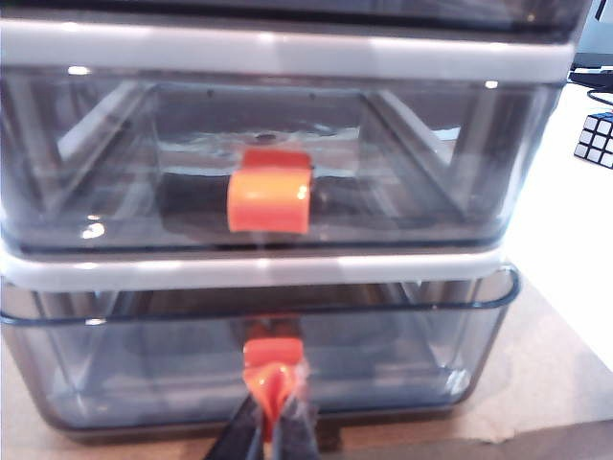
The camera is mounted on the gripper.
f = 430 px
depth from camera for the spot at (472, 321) About 126 mm.
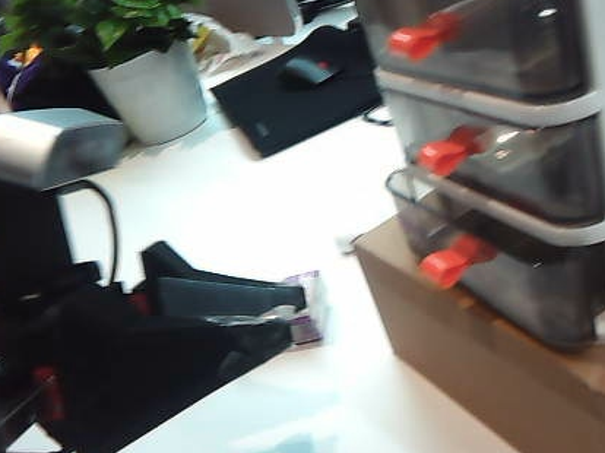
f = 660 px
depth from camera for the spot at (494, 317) About 295 mm.
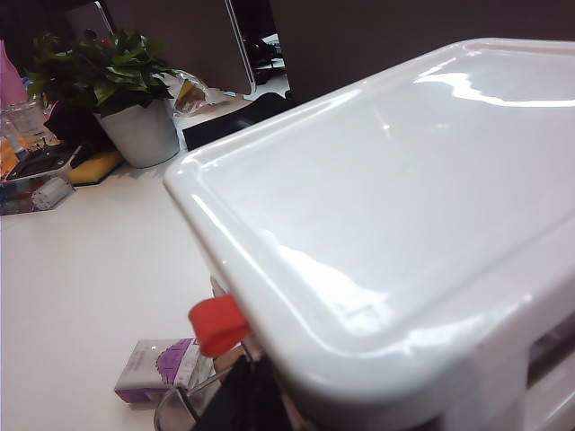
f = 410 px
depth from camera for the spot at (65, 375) About 423 mm.
